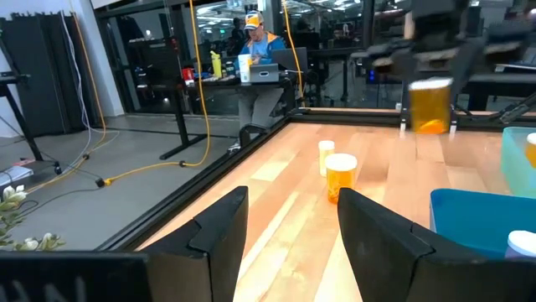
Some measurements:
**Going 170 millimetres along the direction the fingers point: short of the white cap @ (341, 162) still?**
yep

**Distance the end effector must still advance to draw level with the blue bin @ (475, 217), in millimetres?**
156 millimetres

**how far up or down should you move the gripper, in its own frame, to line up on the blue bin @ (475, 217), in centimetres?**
11.0 centimetres down

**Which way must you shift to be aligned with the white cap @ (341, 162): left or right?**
right

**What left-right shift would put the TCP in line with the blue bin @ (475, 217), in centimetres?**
21.3 centimetres right

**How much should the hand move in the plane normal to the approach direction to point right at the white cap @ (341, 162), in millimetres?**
91 millimetres right, 89 millimetres down

